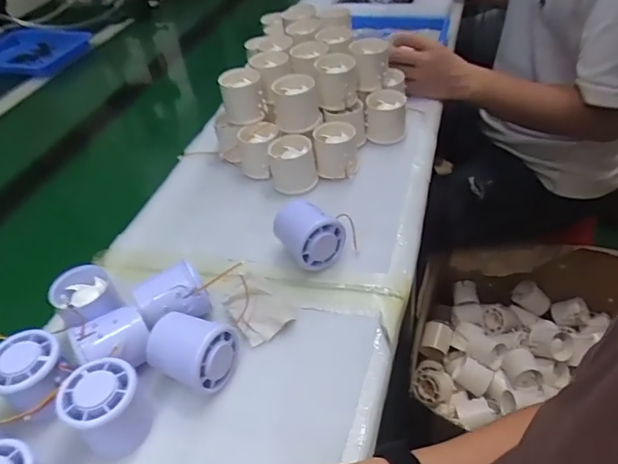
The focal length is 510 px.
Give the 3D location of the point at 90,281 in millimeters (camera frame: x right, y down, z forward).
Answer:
(-203, 46, 470)

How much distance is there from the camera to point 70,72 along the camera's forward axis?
1.261 meters

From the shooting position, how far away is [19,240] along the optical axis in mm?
1597

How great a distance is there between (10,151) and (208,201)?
108.2 centimetres

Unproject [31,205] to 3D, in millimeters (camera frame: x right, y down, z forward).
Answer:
(-859, -81, 1566)

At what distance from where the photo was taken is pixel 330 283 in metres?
0.499

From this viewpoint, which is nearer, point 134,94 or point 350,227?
point 350,227

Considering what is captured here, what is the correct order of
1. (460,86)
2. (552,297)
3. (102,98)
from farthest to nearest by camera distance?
(102,98) → (552,297) → (460,86)

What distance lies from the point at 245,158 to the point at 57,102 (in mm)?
948

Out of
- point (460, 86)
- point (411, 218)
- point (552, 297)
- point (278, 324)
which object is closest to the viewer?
point (278, 324)

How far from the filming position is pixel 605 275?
3.145ft

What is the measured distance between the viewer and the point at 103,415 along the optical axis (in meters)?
0.356

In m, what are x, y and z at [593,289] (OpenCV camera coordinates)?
(0.556, 0.113, 0.987)

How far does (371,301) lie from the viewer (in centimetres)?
47.5

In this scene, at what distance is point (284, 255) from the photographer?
1.720ft

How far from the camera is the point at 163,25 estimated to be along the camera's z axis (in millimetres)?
1238

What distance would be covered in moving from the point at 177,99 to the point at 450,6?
0.752 meters

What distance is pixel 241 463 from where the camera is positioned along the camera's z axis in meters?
0.403

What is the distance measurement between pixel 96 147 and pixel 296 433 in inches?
52.25

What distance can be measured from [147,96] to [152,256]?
954 millimetres

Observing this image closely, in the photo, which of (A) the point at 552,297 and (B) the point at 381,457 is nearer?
(B) the point at 381,457

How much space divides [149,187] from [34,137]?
402mm

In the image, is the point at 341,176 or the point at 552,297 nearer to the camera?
the point at 341,176
